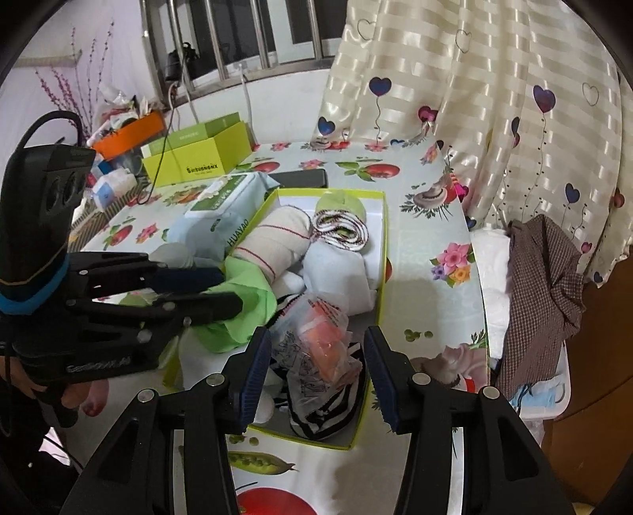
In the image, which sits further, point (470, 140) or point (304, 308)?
point (470, 140)

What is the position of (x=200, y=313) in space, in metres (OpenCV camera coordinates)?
(-0.063, 0.024, 0.121)

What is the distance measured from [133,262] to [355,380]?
0.568 ft

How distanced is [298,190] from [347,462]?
1.015 feet

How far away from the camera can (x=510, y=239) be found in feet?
1.307

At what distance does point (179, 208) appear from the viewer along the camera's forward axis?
41.3cm

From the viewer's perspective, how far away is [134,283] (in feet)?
0.438

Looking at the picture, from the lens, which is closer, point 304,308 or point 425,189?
point 304,308

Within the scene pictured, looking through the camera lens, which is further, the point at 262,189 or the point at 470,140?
the point at 470,140

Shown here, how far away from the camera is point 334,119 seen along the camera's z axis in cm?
47.3

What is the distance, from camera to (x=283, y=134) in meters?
0.566

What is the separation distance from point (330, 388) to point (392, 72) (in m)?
0.501

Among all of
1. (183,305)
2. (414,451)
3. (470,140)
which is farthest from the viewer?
(470,140)

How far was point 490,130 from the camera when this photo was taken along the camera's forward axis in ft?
1.147

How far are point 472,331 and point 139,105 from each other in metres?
1.046

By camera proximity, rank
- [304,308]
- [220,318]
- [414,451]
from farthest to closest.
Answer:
[304,308], [220,318], [414,451]

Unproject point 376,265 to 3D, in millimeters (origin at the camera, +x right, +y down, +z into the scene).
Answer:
(63, -4, 249)

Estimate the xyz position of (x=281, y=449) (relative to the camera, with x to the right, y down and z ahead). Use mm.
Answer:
(-25, 129, 140)

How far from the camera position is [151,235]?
365 millimetres

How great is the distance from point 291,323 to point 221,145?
46.6 cm

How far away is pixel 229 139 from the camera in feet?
1.568

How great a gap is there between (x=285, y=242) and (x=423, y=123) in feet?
1.471

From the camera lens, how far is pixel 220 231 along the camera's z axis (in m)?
0.240
